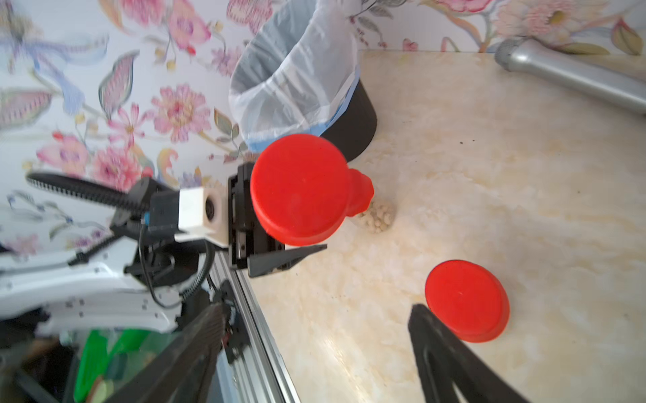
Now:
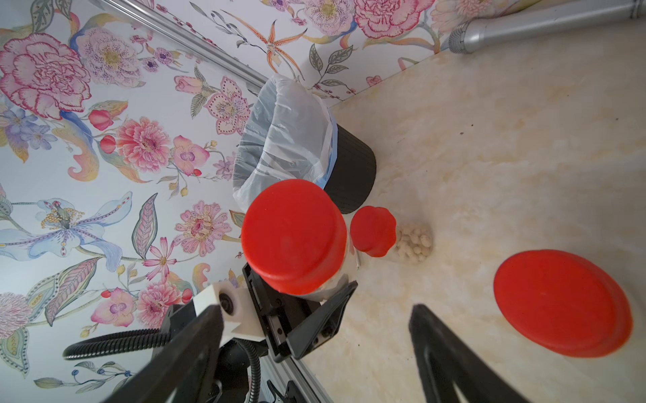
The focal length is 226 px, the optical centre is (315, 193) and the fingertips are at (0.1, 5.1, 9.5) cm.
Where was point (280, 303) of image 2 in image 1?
[252, 226]
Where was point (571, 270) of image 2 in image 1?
[487, 285]
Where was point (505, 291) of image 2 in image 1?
[435, 282]
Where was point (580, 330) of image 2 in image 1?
[470, 323]
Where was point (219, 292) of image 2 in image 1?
[207, 198]
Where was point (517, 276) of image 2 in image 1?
[449, 275]
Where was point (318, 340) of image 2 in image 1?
[272, 270]
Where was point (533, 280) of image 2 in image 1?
[458, 282]
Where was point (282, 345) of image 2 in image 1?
[242, 260]
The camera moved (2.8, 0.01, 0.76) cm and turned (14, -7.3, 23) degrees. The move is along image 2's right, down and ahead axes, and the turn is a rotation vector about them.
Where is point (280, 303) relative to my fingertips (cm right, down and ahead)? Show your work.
Same point in image 1: (252, 226)
Lens distortion: small
Without the rotation = (252, 226) rotated by (-14, 7.3, -23) degrees = (308, 301)
Parallax in x = 308 - 280 = 28 px
Pixels from centre = 308 - 315 = -7 px
Depth = (focal length * move right - pixels from centre * move ahead) / parallax = (226 * 2.8 - (-7) * 0.76) / 28 = (632.8 - (-5.32)) / 28 = 638.12 / 28 = 22.8 cm
Right of the camera: about -3.5 cm
Down from the camera: about 10.4 cm
From the fingertips = (right, down, depth) - fingertips = (-3.5, 10.4, 22.8) - (0.1, 5.1, 9.5) = (-3.6, 5.3, 13.3) cm
Between the fingers? no
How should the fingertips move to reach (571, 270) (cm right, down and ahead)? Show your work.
Same point in image 1: (487, 285)
Lens distortion: small, but non-square pixels can throw off triangulation
Estimated depth: about 15.8 cm
Right of the camera: about 17.9 cm
Down from the camera: about 5.1 cm
From the fingertips = (right, down, depth) - fingertips = (17.9, 5.1, 15.8) - (0.1, 5.1, 9.5) = (17.8, 0.0, 6.3) cm
Between the fingers? no
